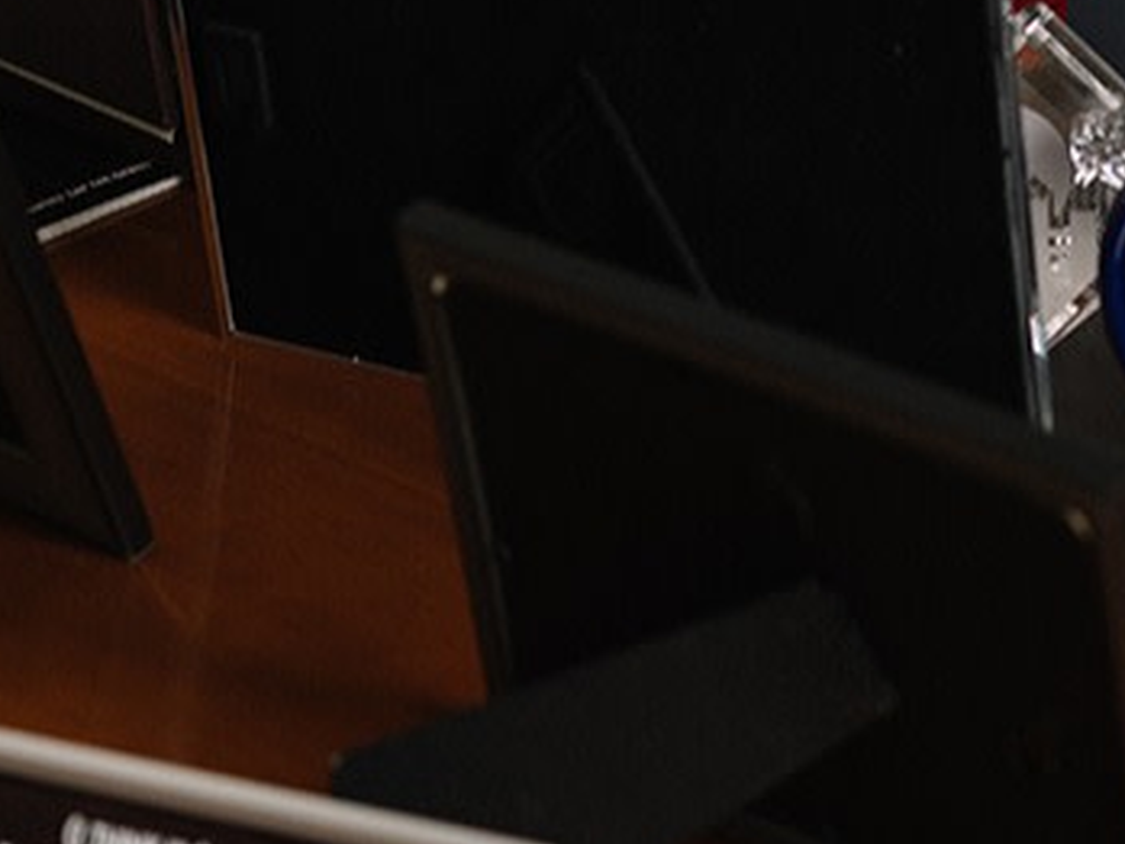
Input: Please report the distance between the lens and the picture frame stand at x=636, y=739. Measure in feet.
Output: Roughly 4.9 ft
